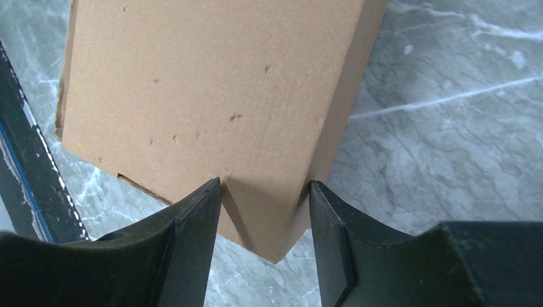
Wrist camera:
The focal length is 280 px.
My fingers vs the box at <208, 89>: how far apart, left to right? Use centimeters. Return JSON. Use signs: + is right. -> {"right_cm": -3.1}
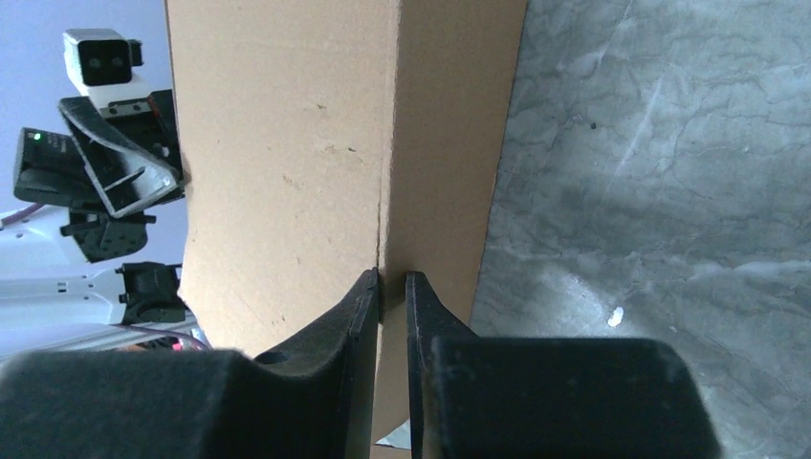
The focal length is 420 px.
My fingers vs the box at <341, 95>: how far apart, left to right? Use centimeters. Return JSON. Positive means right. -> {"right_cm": -2.3}
